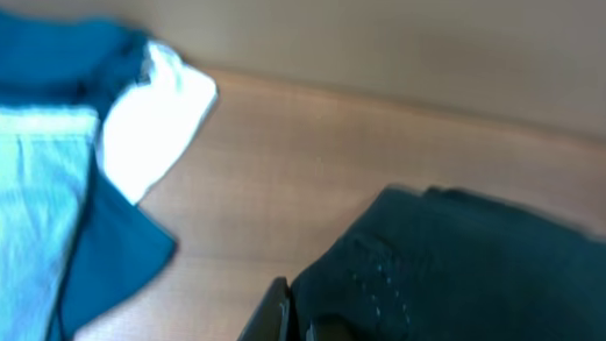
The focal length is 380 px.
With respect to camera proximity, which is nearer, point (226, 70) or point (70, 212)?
point (70, 212)

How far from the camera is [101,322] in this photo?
368mm

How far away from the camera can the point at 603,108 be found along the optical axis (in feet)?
1.559

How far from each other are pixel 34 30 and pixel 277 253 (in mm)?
353

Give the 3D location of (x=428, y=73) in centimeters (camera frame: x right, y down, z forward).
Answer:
(15.1, -11.6, 45.2)

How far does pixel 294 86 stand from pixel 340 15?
142mm

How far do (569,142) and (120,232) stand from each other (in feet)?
1.972

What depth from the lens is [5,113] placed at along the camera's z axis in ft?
1.307

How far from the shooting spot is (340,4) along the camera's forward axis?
0.364 metres

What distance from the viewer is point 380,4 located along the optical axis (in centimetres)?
35.7

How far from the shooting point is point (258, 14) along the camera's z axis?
0.391 m

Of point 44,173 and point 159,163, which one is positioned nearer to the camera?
point 44,173

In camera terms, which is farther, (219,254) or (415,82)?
(415,82)

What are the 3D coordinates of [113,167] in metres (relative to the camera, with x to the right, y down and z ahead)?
(-0.211, -0.004, 0.417)

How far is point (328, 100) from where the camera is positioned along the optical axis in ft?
1.654

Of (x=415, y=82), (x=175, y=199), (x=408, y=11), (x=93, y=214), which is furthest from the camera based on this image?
(x=415, y=82)

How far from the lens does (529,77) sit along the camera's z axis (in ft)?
1.427

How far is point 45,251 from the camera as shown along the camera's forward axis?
352mm

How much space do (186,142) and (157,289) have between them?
168mm

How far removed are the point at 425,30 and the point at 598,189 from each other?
353mm

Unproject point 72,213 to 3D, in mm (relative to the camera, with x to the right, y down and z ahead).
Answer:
(-228, 43, 370)

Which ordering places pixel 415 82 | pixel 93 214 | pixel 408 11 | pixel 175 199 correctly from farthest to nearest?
pixel 415 82 → pixel 175 199 → pixel 93 214 → pixel 408 11

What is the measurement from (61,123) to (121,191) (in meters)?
0.098
